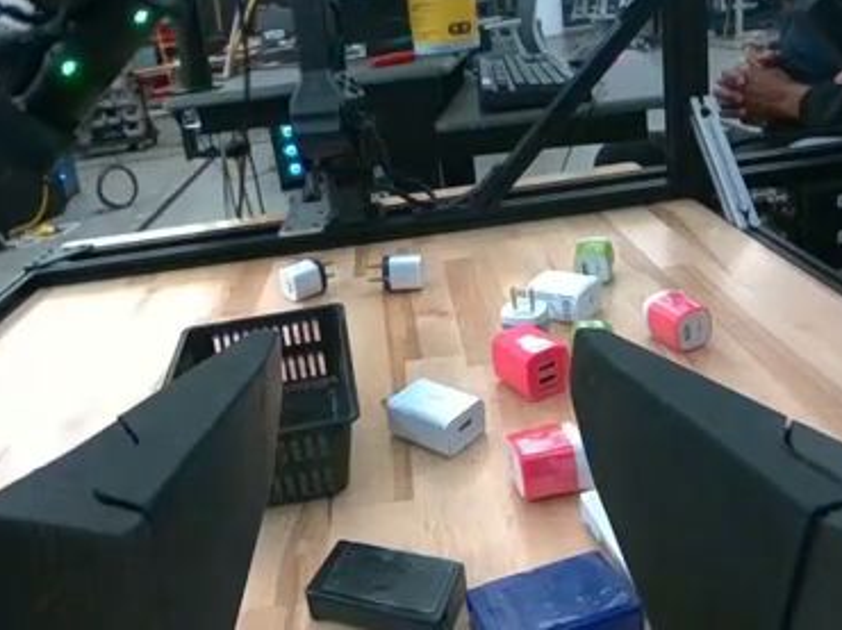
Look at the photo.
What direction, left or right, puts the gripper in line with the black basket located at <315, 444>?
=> Left
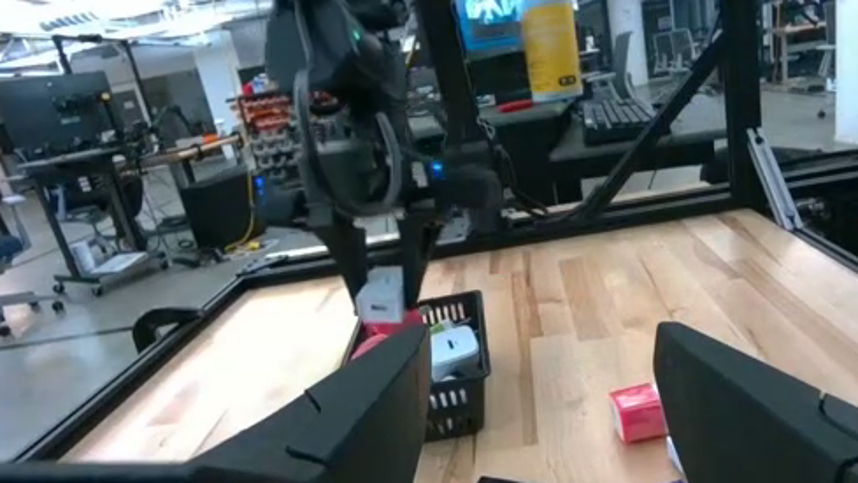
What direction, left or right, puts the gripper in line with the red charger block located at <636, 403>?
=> Right
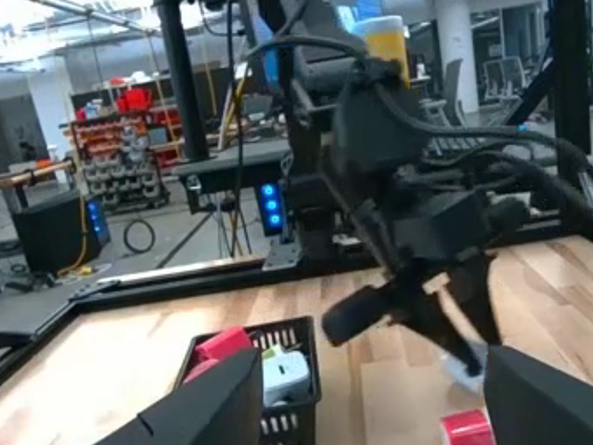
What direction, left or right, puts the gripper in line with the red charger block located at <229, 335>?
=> Left
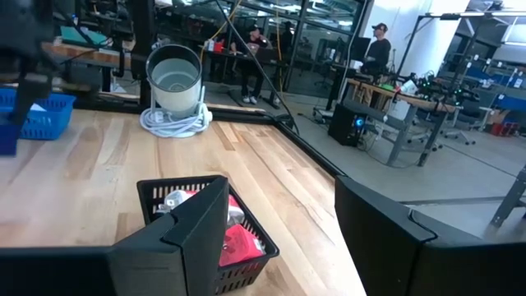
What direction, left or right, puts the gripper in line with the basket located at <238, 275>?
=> Left
